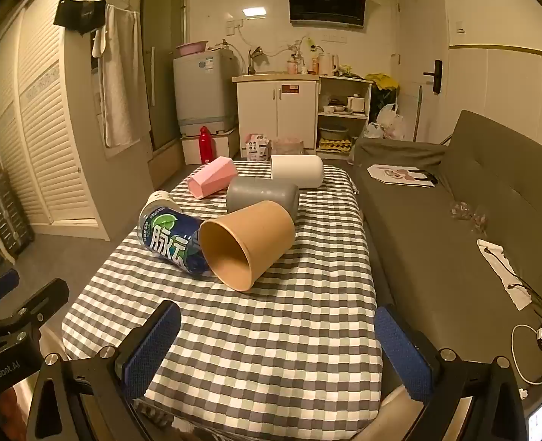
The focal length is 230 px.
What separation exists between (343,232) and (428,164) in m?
1.086

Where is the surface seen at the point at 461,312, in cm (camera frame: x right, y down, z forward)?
(46.4, 21.6, 39.3)

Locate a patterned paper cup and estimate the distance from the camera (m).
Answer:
(160, 201), 0.315 m

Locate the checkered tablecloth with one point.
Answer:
(271, 341)

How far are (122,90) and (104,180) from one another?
54.9 cm

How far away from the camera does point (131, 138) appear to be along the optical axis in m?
1.202

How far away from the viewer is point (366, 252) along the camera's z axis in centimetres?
30.5

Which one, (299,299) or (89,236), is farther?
(89,236)

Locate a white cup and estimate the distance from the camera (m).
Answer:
(297, 170), 0.431 m

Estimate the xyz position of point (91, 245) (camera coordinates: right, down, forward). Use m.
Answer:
(-1.117, 0.133, 1.126)

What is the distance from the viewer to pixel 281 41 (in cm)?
181.5

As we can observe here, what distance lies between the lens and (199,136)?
6.470 ft

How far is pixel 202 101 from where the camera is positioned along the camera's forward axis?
1780 millimetres

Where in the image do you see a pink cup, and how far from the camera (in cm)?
(213, 177), 44.0 cm

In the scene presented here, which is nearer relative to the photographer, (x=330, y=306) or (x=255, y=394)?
(x=255, y=394)

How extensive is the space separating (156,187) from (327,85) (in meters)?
1.750

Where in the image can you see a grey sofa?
(486,228)

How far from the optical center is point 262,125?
1.966 metres

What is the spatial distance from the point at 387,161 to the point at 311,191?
88.2cm

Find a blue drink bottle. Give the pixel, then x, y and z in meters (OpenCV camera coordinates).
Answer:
(173,243), at (-0.114, 0.025, 0.254)

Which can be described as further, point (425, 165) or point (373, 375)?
point (425, 165)

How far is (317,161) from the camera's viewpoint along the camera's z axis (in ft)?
1.438

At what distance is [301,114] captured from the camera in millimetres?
1874
